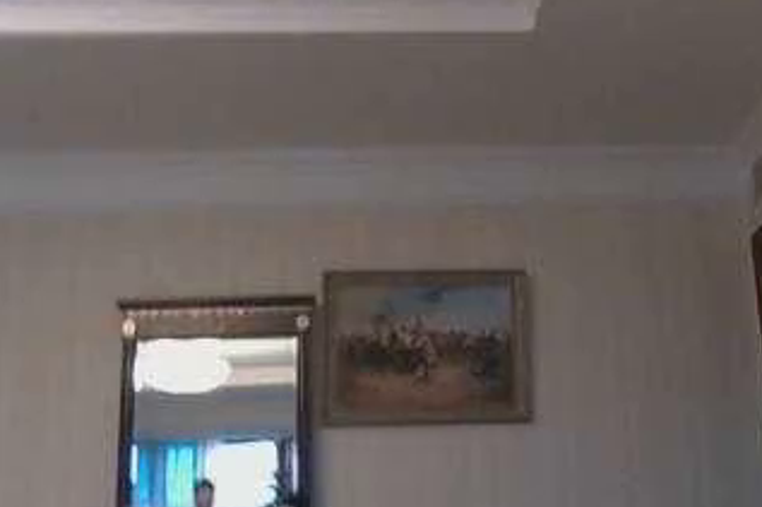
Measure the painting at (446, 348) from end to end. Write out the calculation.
Real size ≈ 80.3 cm
Edge pixels: (323, 348), (527, 348)
Size in the image = 527 - 323 = 204 px
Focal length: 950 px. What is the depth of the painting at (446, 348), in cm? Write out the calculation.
Distance = focal length * real size / size in the image = 950 * 80.3 / 204 = 373.9 cm
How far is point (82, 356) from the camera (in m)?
3.605
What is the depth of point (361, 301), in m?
3.741
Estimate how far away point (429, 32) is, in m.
2.963
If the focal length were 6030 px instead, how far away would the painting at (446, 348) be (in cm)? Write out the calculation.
Distance = focal length * real size / size in the image = 6030 * 80.3 / 204 = 2373.6 cm
